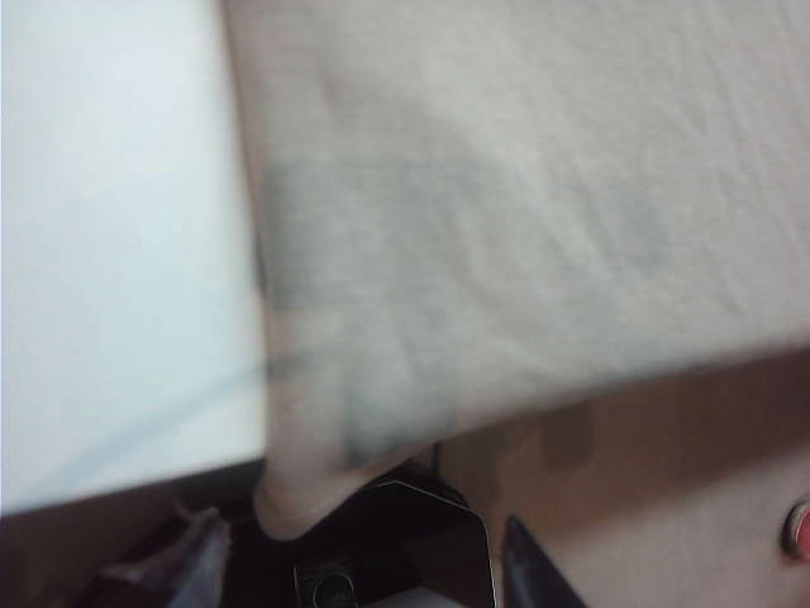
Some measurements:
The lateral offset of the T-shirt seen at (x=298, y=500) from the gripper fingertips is 1.3 cm left.
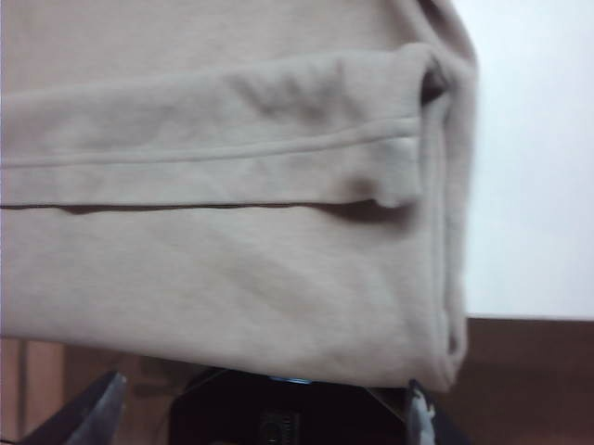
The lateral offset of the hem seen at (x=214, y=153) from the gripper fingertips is 3.2 cm left.
